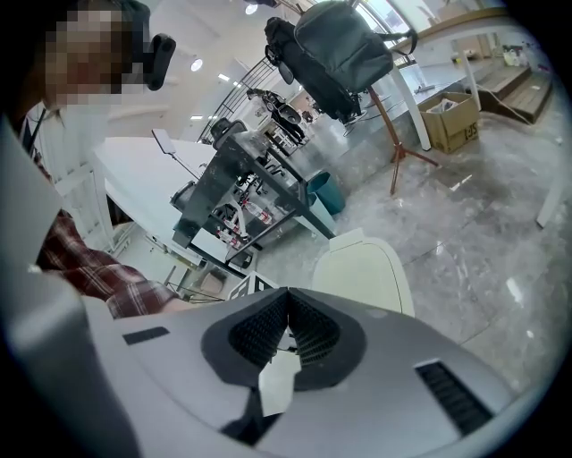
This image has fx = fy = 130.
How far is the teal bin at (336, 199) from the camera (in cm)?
105.5
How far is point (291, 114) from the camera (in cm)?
211.9
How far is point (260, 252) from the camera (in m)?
1.64
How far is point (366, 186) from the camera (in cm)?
100.0
